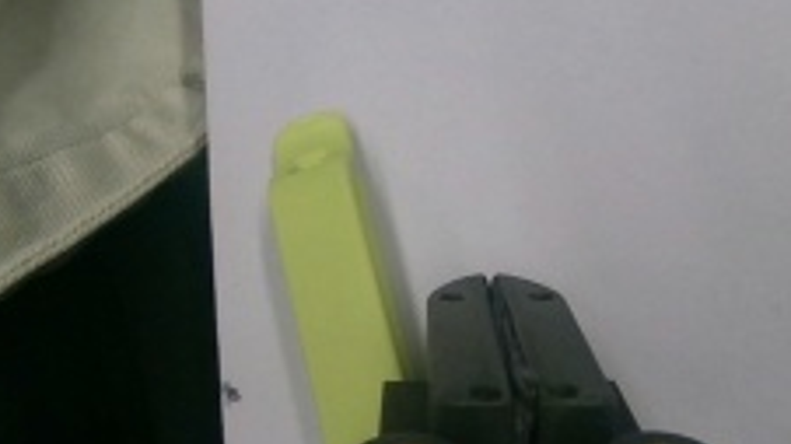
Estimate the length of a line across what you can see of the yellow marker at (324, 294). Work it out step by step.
Physical size ≈ 1.4 cm
Edges: (291, 302), (383, 280)
Size in pixels = sqrt((383 - 291)^2 + (302 - 280)^2) = 95 px
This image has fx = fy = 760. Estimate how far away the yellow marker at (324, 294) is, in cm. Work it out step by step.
Distance from the camera = focal length * physical size / size in pixels = 760 * 1.4 / 95 = 11.2 cm
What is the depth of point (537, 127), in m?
0.122
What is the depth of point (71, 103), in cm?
19.9
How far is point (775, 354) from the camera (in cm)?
10.7
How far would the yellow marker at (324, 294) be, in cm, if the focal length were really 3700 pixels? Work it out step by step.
Distance from the camera = focal length * physical size / size in pixels = 3700 * 1.4 / 95 = 54.5 cm
